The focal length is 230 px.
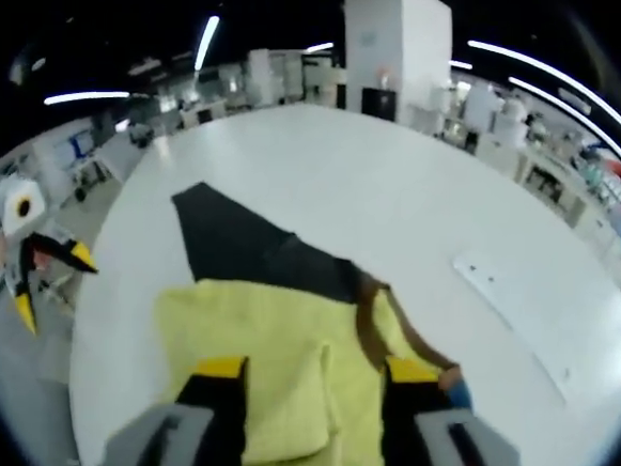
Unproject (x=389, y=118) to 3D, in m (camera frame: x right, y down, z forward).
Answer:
(0.878, -1.317, 2.193)

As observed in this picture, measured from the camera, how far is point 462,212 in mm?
365

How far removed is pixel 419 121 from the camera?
2.273 metres

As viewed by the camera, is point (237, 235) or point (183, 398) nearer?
point (183, 398)

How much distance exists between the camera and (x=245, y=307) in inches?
8.76

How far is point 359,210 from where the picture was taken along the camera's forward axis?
36.5 centimetres

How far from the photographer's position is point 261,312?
0.218 m

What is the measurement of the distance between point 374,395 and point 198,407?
0.154 metres

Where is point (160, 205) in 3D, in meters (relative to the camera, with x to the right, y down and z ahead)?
(-0.336, -0.070, 0.425)

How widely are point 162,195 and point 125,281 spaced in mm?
282

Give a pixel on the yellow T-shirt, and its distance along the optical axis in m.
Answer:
(269, 354), 0.181 m

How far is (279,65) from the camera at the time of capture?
4.521 meters

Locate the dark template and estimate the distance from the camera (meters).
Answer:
(243, 246), 0.302 meters

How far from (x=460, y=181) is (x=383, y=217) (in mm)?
318

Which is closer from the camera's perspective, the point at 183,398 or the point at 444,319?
the point at 183,398

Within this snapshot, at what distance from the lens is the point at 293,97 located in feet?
16.886

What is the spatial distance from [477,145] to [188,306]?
7.637 feet

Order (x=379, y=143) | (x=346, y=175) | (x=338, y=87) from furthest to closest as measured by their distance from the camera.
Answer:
(x=338, y=87) > (x=379, y=143) > (x=346, y=175)

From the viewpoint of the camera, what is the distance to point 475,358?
0.160m
